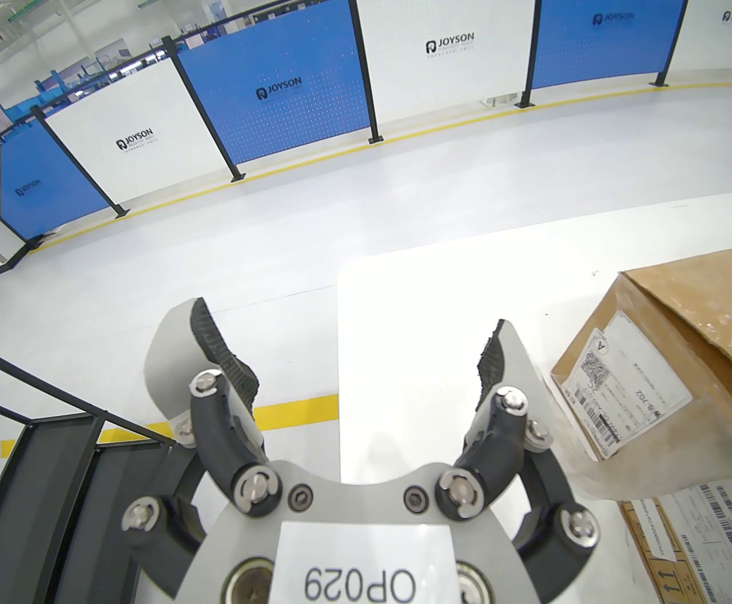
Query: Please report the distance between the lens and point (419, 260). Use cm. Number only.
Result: 47.7
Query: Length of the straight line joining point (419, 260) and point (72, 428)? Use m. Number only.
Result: 1.156
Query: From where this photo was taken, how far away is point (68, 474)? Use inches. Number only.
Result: 27.5
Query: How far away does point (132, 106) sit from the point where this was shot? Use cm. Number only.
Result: 216.9
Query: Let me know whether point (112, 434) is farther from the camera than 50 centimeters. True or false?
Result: true
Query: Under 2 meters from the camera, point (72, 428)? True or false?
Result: true
